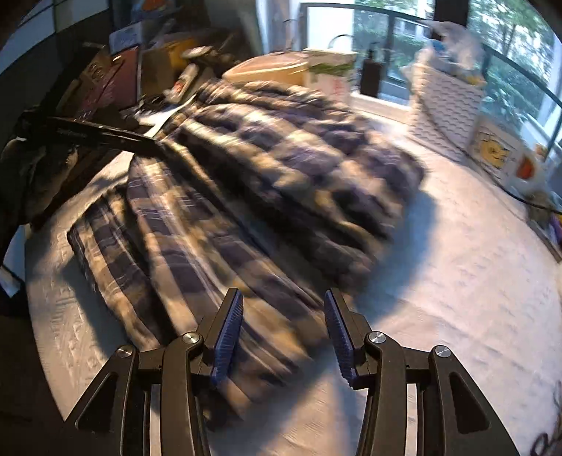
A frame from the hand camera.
In camera coordinates, point [189, 237] has a depth of 5.5in.
In camera coordinates, point [336, 60] has a depth of 9.1in.
In camera coordinates, point [241, 405] has a depth of 3.3in.
In camera coordinates, point [115, 154] has a depth of 10.7in.
In camera coordinates, point [430, 321] has a depth of 4.6in.
In camera coordinates, point [232, 344] has a depth of 3.4in.
Point [141, 190] appears at a camera distance of 6.3in.
The actual distance between point [430, 321] and point [189, 237] is close to 6.7in.
